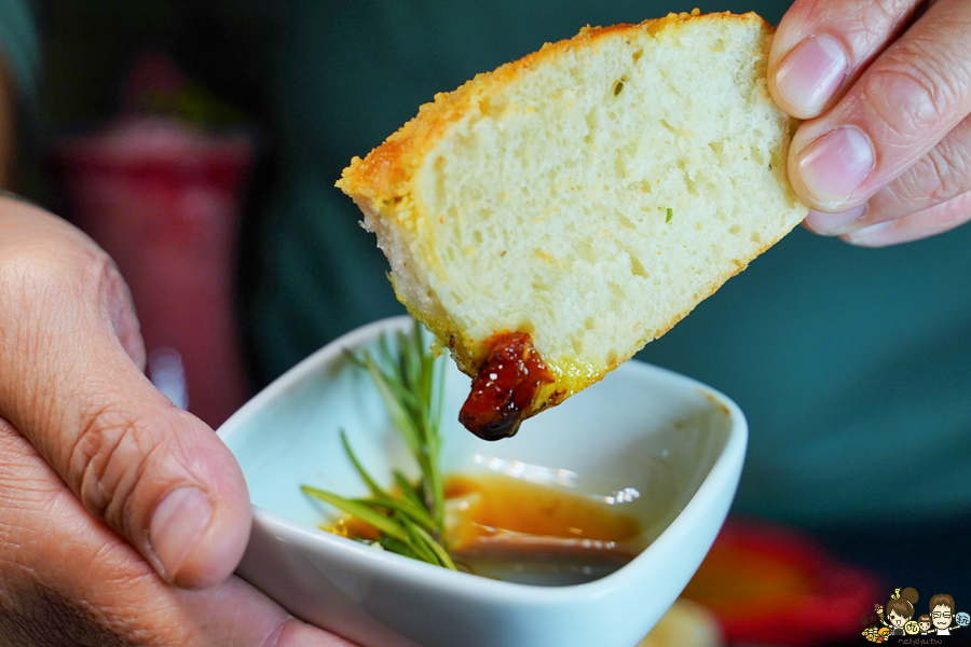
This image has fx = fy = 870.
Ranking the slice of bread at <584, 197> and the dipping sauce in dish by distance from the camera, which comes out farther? the dipping sauce in dish
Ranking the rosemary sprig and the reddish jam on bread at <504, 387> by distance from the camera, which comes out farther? the rosemary sprig
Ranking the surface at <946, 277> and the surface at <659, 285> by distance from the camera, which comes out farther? the surface at <946, 277>
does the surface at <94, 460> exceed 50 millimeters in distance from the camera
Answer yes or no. yes
